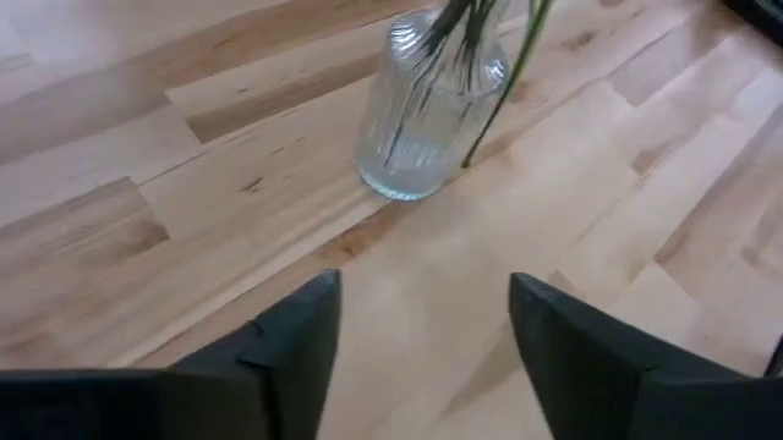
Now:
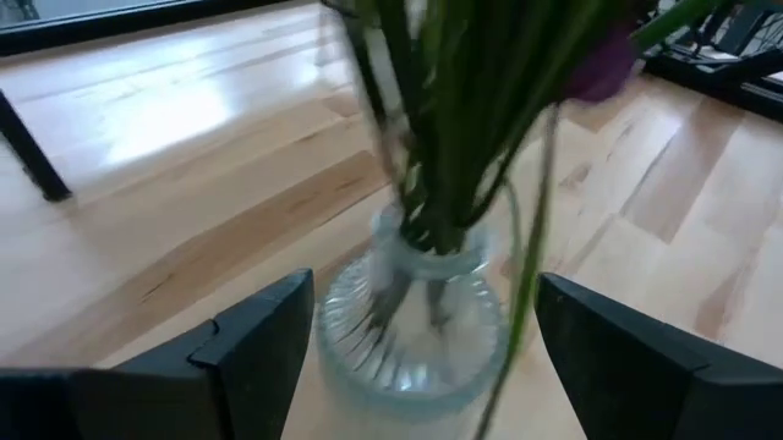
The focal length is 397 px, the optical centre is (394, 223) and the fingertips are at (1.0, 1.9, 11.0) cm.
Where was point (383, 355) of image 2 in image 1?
[435, 65]
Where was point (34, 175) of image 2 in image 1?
out of view
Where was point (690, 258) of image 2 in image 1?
[647, 120]
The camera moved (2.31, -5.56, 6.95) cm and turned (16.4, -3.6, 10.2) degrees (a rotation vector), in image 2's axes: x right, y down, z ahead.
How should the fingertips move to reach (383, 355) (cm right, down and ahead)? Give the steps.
Same point in image 1: (435, 65)
Lens distortion: small
With the camera's turn undone = (435, 65) rotated by (-16.4, 3.6, -10.2) degrees = (440, 179)
Shift in y = 179 − 355 = -176 px
Pixels from centre = 179 − 223 = -44 px
Depth = (focal length × move down − pixels from centre × move ahead) ÷ shift = (397 × (-5.56) − (-44) × 6.95) ÷ (-176) = (-2207.32 − (-305.8)) ÷ (-176) = -1901.52 ÷ (-176) = 10.8 cm
Right of the camera = (x − centre x) × depth ÷ focal length = (383 − 394) × 10.8 ÷ 397 = -0.3 cm
Down from the camera = (y − centre y) × depth ÷ focal length = (355 − 223) × 10.8 ÷ 397 = 3.6 cm
From the fingertips = (right, down, depth) − fingertips = (-0.3, 3.6, 10.8) − (1.0, 1.9, 11.0) = (-1.3, 1.7, -0.2) cm
Between the fingers? maybe
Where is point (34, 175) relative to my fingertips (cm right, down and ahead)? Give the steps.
Same point in image 1: out of view, so can't triangulate
Depth ≈ 23.8 cm
Right of the camera ≈ -21.8 cm
Down from the camera ≈ -2.9 cm
From the fingertips = (right, down, depth) − fingertips = (-21.8, -2.9, 23.8) − (1.0, 1.9, 11.0) = (-22.8, -4.8, 12.8) cm
Between the fingers? no
